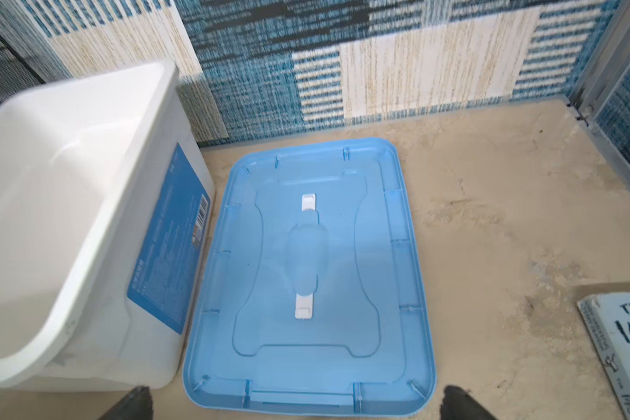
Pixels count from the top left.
[request] Cropping away the half of the image without the part of the white bin at (12, 248), which half would be kept, left or right?
[reply] left
[request] If the wrist turned the camera toward the white bin at (12, 248), would it be turning left or right?
[reply] left
